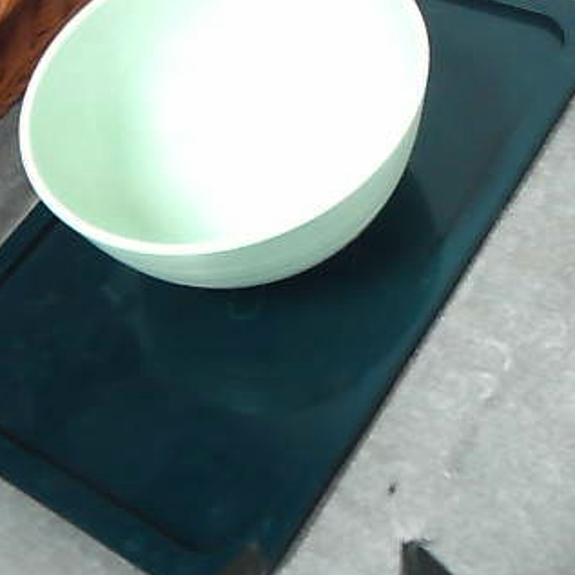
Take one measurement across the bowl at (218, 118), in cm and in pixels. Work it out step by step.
True span ≈ 12.7 cm
Edge pixels: (22, 115), (419, 115)
Span in the image = 419 - 22 = 397 px
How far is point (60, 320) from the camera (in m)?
0.30
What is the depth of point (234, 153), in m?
0.31
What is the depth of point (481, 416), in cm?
26.3
